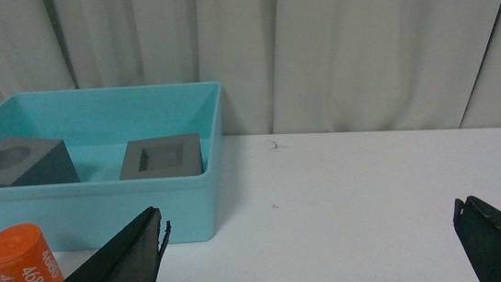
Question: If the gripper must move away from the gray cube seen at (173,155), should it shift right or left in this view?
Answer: right

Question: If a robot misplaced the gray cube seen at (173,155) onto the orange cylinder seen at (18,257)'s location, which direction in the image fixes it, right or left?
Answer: right

